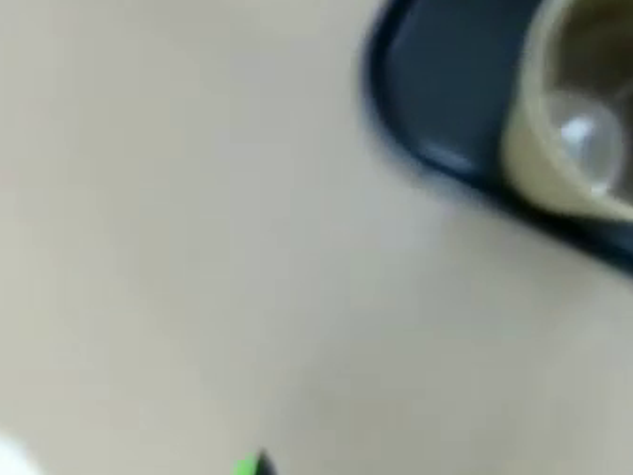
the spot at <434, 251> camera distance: 34.8 centimetres.
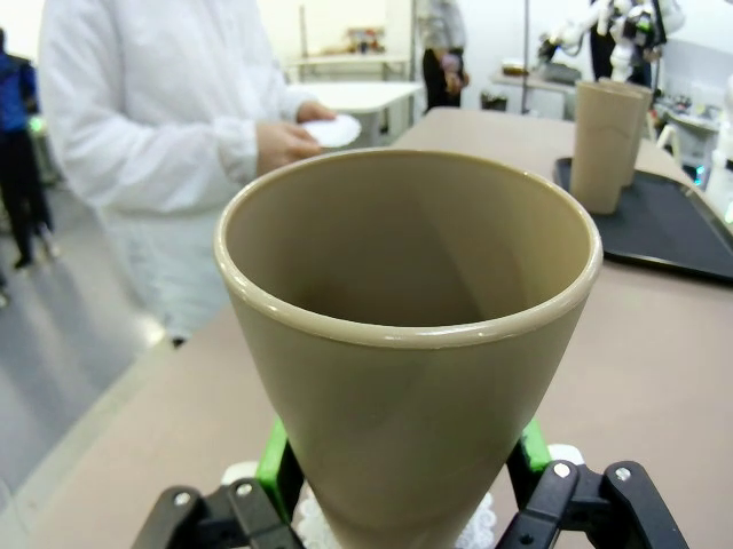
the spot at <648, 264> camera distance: 37.0 centimetres.
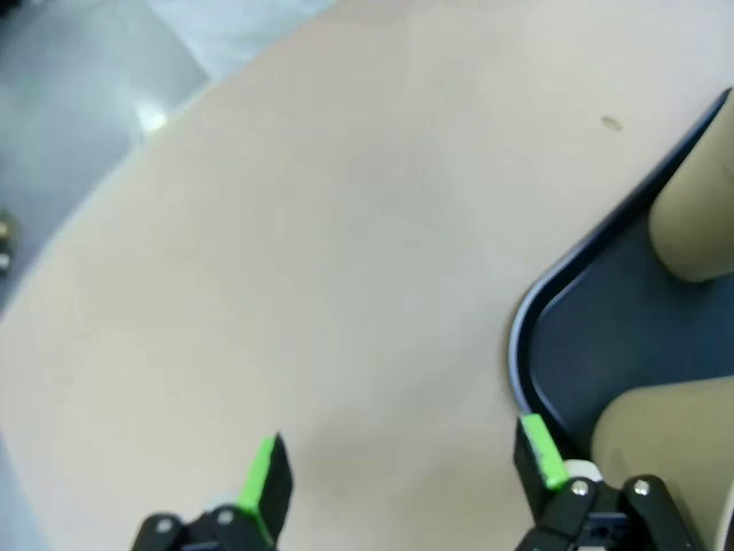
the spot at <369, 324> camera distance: 24.8 centimetres.
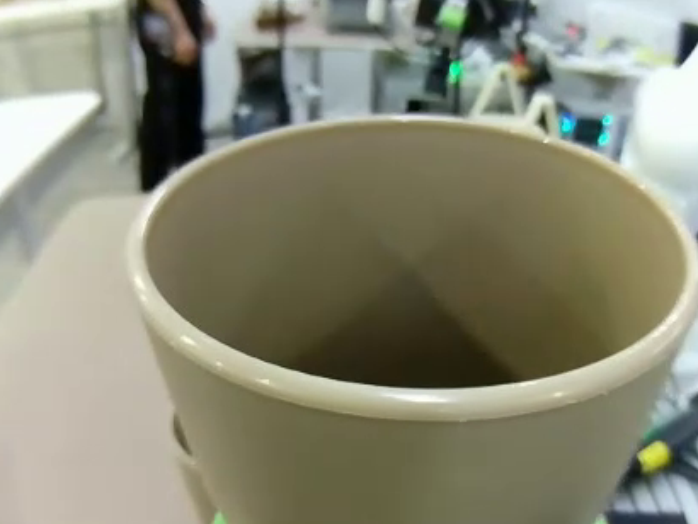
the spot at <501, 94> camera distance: 198.7 centimetres.
